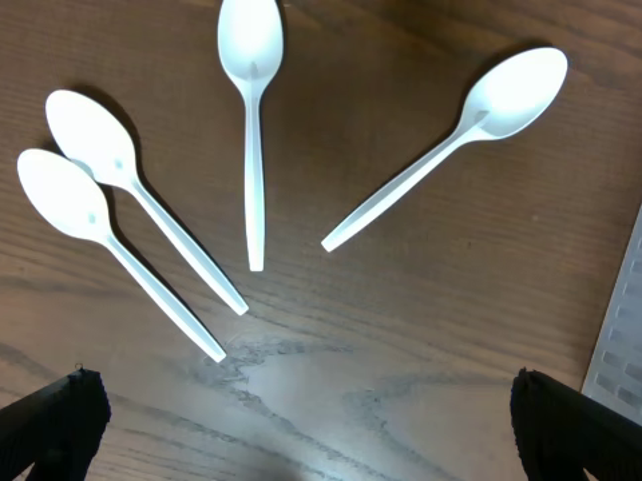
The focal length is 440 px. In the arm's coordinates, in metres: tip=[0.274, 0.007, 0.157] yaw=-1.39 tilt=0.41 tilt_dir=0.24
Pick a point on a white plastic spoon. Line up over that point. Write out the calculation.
White plastic spoon: at (250, 22)
Where the gripper would land: (308, 285)
Gap right in the image ~ -0.034 m
Gap up in the image ~ 0.152 m
Image right, in the arm's axes = (cos(yaw), sin(yaw)) = (cos(-1.39), sin(-1.39)) = (0.180, -0.984)
Image up, in the arm's axes = (-sin(yaw), cos(yaw)) = (0.984, 0.180)
Move = gap right * image right + gap up * image up = -0.034 * (0.180, -0.984) + 0.152 * (0.984, 0.180) = (0.143, 0.061) m
New position = tip + move = (0.274, 0.007) + (0.143, 0.061) = (0.417, 0.068) m
Distance to move = sqrt(0.143**2 + 0.061**2) = 0.155 m
Lined up before the move (within 0.02 m)? 0.155 >= 0.02, so no
